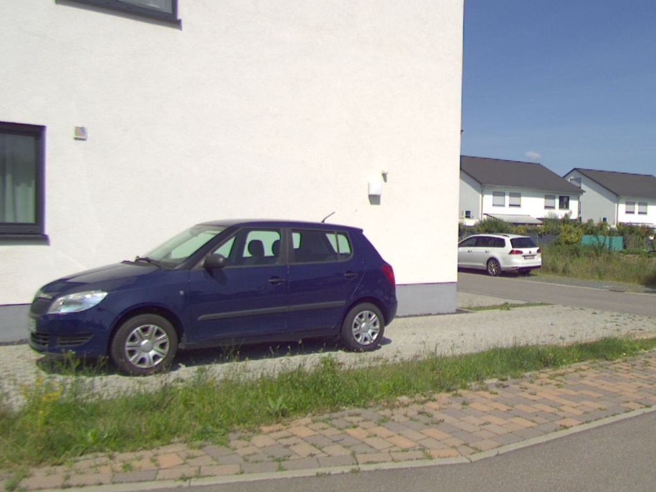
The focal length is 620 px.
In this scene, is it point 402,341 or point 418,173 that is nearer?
point 402,341

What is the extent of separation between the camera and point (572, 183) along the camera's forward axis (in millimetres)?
63148

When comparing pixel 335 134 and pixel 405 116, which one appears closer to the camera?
pixel 335 134

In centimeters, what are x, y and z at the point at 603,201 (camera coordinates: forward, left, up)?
(6743, -3149, 487)

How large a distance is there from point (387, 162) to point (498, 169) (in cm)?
5434

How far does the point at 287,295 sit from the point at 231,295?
60 cm

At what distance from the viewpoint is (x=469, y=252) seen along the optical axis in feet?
74.0

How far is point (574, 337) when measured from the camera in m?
8.02

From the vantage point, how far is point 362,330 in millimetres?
7281

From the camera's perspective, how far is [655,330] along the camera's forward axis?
912cm

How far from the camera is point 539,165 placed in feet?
220

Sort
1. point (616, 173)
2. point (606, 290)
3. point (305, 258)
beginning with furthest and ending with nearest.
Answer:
1. point (616, 173)
2. point (606, 290)
3. point (305, 258)

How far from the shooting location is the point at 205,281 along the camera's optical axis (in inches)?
250

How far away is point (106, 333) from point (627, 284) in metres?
16.2

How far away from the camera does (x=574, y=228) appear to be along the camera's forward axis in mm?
45144

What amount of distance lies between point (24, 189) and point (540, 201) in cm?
5864

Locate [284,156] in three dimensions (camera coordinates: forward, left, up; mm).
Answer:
(9505, 619, 1287)

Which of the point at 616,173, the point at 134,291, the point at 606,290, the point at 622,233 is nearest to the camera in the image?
the point at 134,291

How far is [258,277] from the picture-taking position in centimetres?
661

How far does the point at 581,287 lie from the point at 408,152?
8691 millimetres

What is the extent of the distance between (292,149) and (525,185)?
176ft

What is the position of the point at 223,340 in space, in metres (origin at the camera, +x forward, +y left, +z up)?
(6.48, 1.03, -0.91)

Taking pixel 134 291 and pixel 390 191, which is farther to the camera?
pixel 390 191
